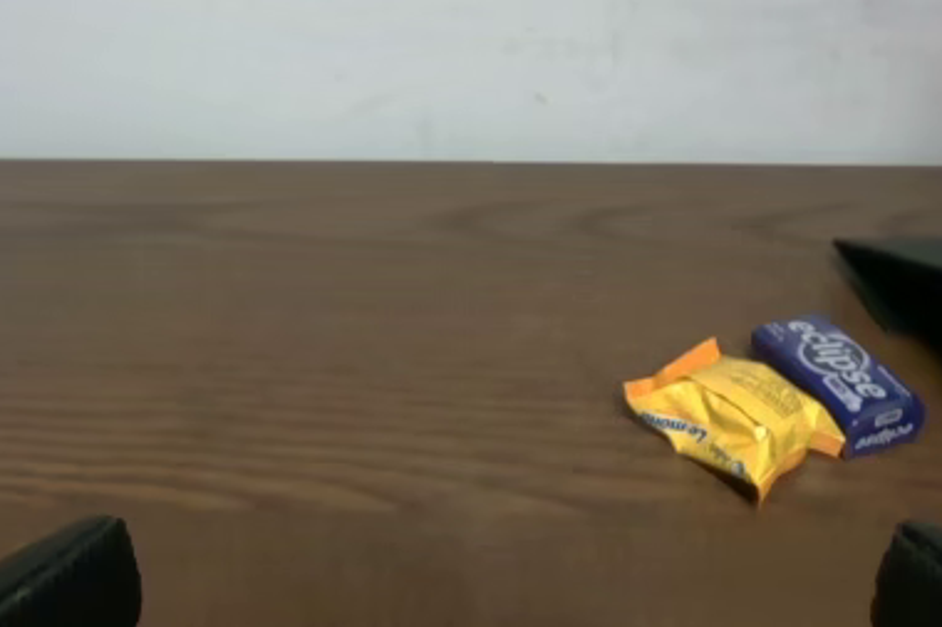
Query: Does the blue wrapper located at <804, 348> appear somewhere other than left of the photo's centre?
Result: Yes
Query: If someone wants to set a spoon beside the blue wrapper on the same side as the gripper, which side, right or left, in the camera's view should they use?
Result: Left
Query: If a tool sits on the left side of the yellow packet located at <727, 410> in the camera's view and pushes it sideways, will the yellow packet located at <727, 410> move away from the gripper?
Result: Yes
